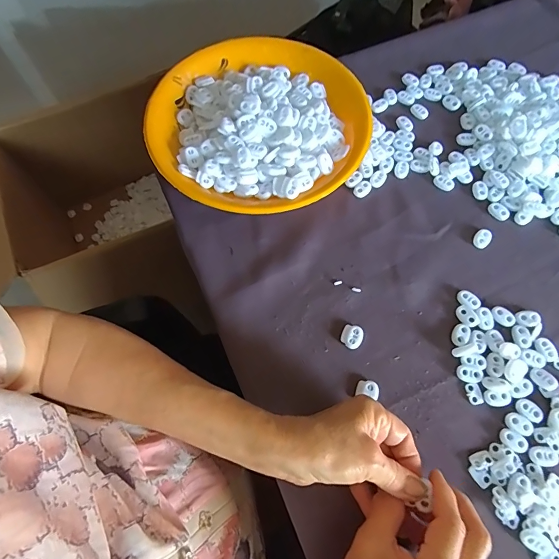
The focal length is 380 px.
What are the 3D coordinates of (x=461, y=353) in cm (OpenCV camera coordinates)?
(16.8, 6.8, 34.9)

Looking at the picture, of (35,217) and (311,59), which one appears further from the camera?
(35,217)

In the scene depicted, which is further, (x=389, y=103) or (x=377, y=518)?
(x=389, y=103)

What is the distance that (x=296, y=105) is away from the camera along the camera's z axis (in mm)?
430

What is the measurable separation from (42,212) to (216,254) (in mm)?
851

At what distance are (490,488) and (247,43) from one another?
0.540 m

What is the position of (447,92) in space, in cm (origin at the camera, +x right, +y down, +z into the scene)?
(21.2, -23.7, 47.9)

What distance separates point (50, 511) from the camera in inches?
7.84

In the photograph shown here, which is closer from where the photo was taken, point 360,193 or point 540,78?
point 360,193

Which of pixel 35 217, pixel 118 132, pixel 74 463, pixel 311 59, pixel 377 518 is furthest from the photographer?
pixel 35 217

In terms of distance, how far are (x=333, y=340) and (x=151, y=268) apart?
46.0 cm

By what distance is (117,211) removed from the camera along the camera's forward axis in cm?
102.4

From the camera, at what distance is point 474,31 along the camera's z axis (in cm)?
52.0

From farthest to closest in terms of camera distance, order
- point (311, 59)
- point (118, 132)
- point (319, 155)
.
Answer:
point (118, 132), point (311, 59), point (319, 155)

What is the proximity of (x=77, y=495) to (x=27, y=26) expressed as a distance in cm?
275.7

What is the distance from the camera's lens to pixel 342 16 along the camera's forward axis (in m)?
0.763

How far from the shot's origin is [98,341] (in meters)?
0.295

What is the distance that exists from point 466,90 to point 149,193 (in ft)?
2.614

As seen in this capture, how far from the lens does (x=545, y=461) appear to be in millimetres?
317

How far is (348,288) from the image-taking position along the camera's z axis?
0.380m

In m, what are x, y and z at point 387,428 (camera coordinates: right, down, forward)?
(0.082, 0.112, 0.286)

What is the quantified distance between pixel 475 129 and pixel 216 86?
0.315 metres

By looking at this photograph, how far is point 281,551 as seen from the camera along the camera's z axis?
43.1 cm
